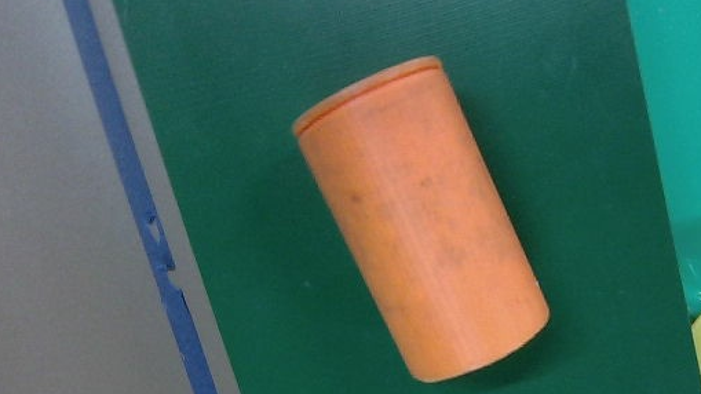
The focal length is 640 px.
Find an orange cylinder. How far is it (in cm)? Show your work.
Position in the image: (422, 219)
Opposite edges: (358, 81), (494, 363)
Apparent size = sqrt((494 - 358)^2 + (363 - 81)^2) = 313 px
Physical size ≈ 8.3 cm
Distance from the camera = focal length * physical size / apparent size = 640 * 8.3 / 313 = 17.0 cm
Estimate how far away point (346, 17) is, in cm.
19.3
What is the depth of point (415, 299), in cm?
17.5
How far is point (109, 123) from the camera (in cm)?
26.4
